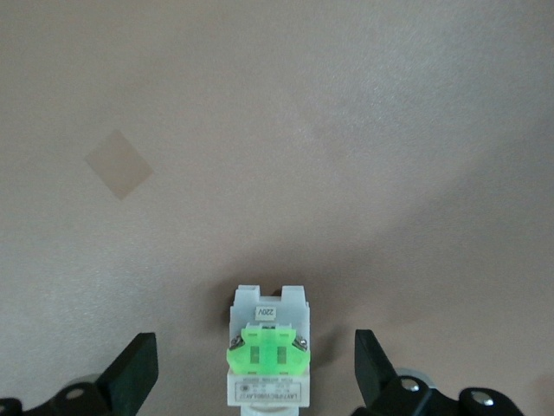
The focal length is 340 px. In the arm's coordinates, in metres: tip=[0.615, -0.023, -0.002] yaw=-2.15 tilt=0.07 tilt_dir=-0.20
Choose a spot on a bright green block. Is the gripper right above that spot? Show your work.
Bright green block: pixel (268, 353)
Spot straight below the gripper: (258, 338)
Offset right in the picture ≈ 0.007 m
Offset up in the picture ≈ 0.001 m
Picture right, in the arm's axes = (cos(yaw), sin(yaw)) = (cos(-2.15), sin(-2.15)) = (-0.547, -0.837)
Picture up, in the arm's axes = (-sin(yaw), cos(yaw)) = (0.837, -0.547)
Move = offset right × picture right + offset up × picture up = 0.007 × (-0.547, -0.837) + 0.001 × (0.837, -0.547) = (-0.003, -0.006) m
New position = tip + move = (0.615, -0.023) + (-0.003, -0.006) = (0.612, -0.029) m
Length of the move = √((-0.003)² + (-0.006)²) = 0.007 m
Lined up (within 0.02 m)? 0.007 < 0.02, so yes
